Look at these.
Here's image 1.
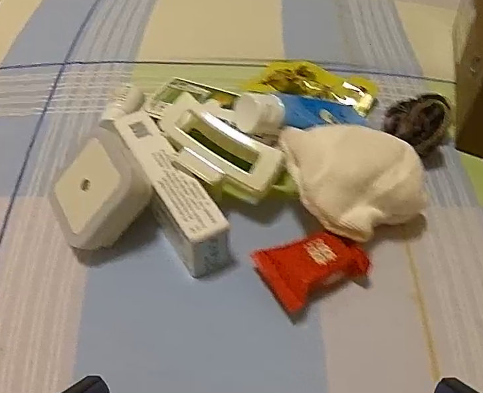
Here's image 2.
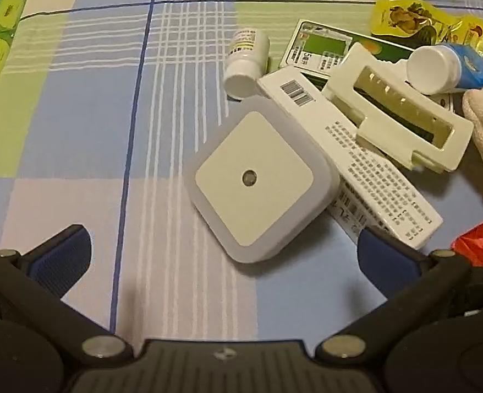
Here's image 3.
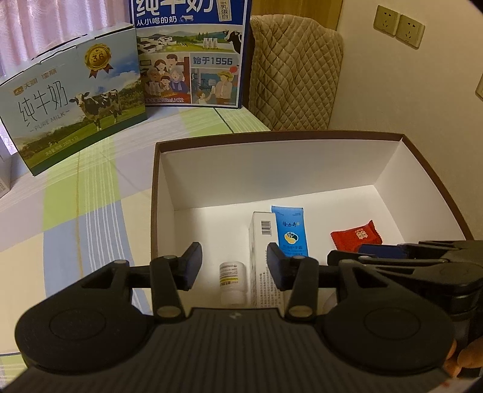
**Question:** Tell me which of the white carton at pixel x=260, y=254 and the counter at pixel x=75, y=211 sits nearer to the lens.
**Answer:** white carton

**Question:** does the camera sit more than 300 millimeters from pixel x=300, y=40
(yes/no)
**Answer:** Yes.

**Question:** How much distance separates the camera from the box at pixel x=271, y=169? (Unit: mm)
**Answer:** 267

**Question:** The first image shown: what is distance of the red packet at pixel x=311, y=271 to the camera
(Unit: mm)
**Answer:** 295

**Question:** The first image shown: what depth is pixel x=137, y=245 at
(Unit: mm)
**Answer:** 327

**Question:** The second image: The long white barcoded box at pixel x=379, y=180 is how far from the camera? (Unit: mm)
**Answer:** 193

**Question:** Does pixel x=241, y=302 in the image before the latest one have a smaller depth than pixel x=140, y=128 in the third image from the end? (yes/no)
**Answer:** Yes.

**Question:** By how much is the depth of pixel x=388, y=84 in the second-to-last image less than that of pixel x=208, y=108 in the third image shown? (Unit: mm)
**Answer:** 258

